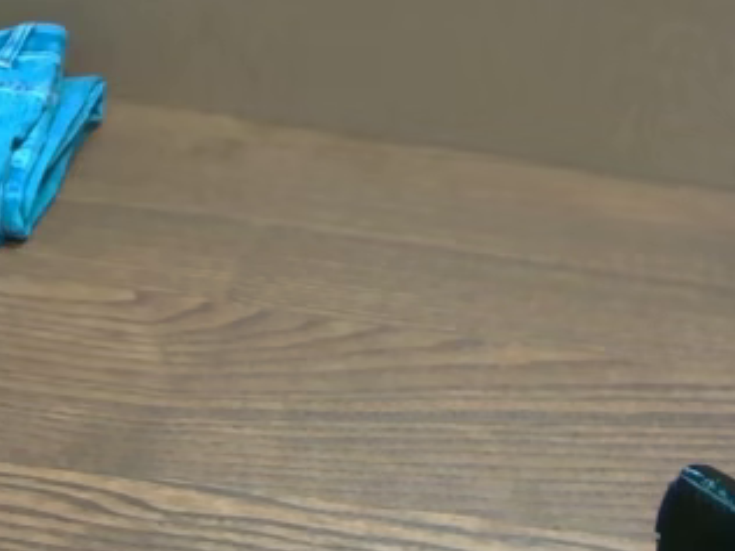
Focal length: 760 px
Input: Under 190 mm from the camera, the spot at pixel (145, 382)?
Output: no
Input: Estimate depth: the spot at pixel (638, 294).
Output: roughly 48.6 cm
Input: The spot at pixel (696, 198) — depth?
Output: roughly 62.9 cm
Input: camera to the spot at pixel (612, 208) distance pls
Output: roughly 58.4 cm
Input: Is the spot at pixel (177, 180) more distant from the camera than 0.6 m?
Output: no
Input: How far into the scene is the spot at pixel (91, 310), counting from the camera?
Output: roughly 37.5 cm
